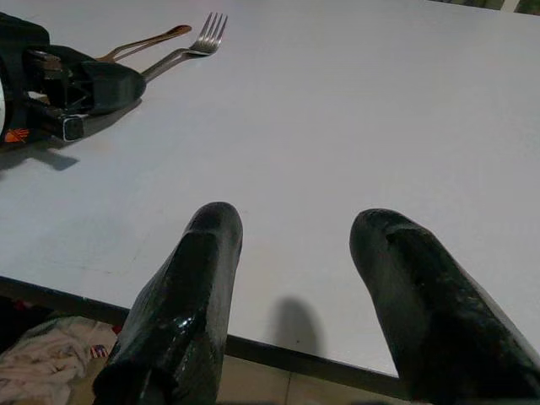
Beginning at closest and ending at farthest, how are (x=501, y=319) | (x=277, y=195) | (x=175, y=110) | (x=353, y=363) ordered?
(x=501, y=319), (x=353, y=363), (x=277, y=195), (x=175, y=110)

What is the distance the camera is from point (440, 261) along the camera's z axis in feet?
0.220

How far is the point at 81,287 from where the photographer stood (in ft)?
0.455

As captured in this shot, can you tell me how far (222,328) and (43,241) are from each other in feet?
0.408

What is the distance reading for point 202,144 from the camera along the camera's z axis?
211mm

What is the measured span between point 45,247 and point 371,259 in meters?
0.141

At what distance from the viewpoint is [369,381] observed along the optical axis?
0.121 meters

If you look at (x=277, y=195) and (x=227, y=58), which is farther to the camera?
(x=227, y=58)

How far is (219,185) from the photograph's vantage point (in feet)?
0.606

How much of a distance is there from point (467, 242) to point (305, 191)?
0.272ft

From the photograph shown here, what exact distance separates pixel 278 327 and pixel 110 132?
0.163 meters

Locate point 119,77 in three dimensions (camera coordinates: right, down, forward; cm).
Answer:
(-9.3, -7.6, 21.2)

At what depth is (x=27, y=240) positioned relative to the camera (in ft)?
0.507

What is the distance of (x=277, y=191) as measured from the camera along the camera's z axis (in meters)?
0.183

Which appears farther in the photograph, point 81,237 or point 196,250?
point 81,237

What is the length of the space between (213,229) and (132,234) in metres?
0.094

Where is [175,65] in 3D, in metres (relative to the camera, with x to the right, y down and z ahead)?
(-0.080, -0.114, 0.292)

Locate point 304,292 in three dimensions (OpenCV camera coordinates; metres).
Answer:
(0.014, 0.038, 0.140)

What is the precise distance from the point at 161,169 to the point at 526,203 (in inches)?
8.02

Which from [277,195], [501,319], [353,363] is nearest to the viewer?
[501,319]

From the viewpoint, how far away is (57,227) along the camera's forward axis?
16.1 centimetres

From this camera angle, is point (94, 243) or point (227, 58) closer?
point (94, 243)

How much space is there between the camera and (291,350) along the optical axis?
0.407 feet
